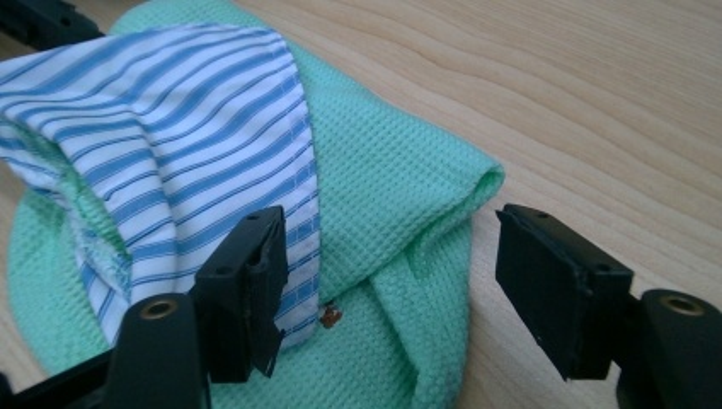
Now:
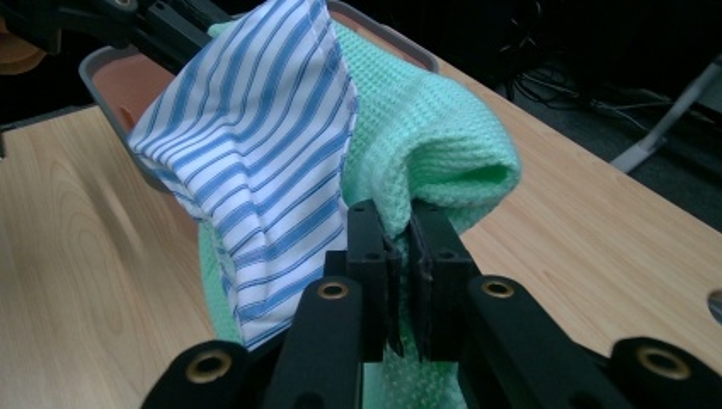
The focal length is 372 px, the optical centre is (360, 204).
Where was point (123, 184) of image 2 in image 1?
out of view
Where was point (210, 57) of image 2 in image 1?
moved
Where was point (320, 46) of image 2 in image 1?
moved
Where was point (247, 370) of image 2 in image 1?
on the gripper
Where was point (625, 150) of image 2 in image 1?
out of view
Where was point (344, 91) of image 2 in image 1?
moved
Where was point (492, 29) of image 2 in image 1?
out of view
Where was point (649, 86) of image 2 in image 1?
out of view
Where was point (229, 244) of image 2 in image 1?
moved
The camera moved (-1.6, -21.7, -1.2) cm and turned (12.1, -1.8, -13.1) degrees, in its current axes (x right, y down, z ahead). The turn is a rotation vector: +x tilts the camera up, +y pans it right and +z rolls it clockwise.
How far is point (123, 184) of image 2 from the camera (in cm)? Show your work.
Match in image 1: out of view, so can't triangulate
Depth by eye ≈ 34.1 cm
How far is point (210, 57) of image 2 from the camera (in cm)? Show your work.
Match in image 1: it moved, so can't triangulate
Depth by eye ≈ 11.9 cm
